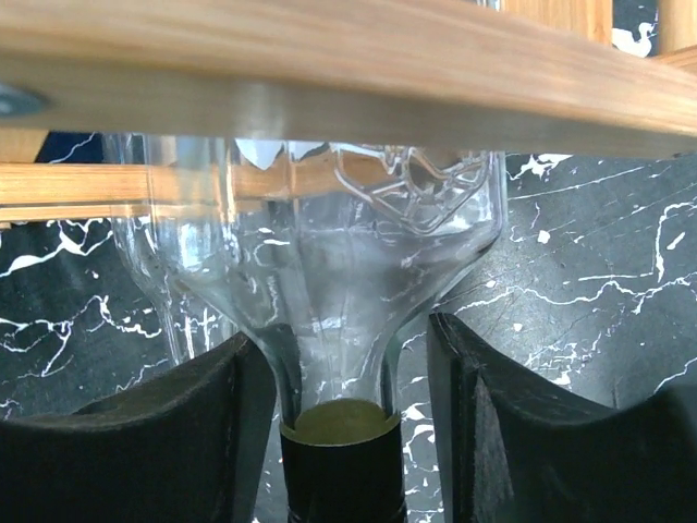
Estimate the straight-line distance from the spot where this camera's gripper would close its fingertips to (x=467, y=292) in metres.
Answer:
0.115

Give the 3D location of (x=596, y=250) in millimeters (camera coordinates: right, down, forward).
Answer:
(127, -6, 232)

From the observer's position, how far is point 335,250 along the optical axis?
101mm

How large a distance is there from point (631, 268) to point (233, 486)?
21.9cm

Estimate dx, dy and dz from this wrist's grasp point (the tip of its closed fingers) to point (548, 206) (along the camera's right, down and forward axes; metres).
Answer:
(0.100, -0.047, 0.086)

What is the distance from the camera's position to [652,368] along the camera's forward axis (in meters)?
0.232

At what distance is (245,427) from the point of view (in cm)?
10.0

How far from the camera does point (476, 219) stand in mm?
107

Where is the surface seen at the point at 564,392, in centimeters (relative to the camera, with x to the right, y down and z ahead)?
(3.8, 2.3, 8.1)

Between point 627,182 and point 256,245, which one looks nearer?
point 256,245

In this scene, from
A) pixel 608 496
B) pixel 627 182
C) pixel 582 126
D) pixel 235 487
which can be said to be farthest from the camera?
pixel 627 182

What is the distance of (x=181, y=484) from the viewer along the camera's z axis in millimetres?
68

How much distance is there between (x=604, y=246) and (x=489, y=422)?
20.1 centimetres

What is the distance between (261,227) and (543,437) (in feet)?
0.244

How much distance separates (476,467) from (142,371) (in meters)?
0.260

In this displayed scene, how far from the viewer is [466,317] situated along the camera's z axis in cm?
24.8

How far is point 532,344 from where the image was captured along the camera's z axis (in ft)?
0.797

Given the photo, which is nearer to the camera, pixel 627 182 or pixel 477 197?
pixel 477 197

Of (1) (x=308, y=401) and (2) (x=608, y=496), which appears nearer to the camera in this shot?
(2) (x=608, y=496)

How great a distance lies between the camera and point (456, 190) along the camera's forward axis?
0.344 feet

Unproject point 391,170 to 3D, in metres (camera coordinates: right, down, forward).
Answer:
(0.010, -0.020, 0.103)

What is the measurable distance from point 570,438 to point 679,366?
0.793 ft

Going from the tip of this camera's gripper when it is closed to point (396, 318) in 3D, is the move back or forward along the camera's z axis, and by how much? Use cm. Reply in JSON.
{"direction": "back", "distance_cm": 4.3}

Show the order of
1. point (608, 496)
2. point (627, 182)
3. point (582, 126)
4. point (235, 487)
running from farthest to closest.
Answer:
point (627, 182) > point (235, 487) > point (582, 126) > point (608, 496)

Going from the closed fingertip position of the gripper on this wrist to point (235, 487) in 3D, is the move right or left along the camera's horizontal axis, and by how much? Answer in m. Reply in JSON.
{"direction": "left", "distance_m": 0.025}

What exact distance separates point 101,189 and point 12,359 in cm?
25.5

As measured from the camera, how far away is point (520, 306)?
242mm
